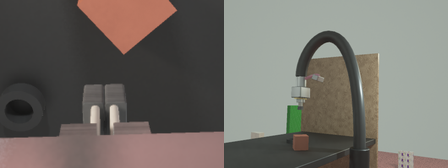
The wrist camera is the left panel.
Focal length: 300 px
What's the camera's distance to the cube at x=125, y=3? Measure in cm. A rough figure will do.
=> Its depth is about 25 centimetres.
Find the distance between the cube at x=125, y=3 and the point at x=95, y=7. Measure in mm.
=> They're about 27 millimetres apart.
